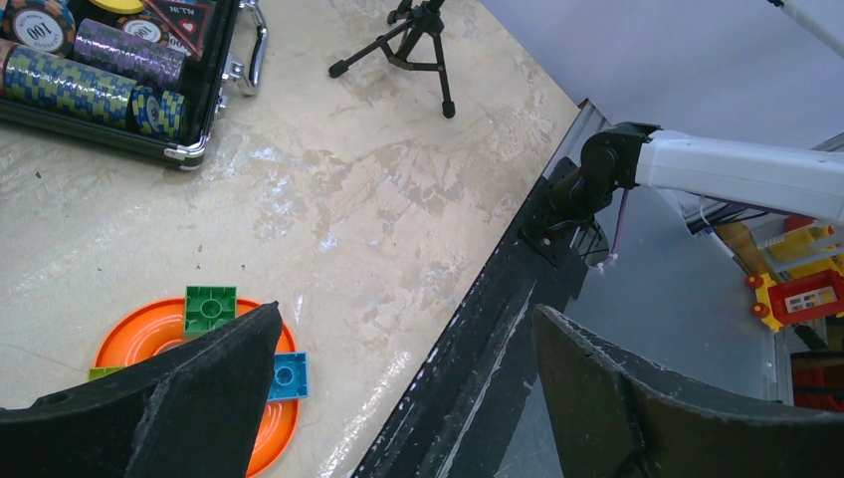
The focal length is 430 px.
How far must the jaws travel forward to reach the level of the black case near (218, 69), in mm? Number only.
271
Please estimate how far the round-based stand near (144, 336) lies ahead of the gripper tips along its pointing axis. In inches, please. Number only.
2.5
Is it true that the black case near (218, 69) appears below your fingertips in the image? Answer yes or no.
No.
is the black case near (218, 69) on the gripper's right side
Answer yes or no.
No.
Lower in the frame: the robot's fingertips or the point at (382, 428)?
The point at (382, 428).
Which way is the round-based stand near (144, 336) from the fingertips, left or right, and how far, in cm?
18.3 left
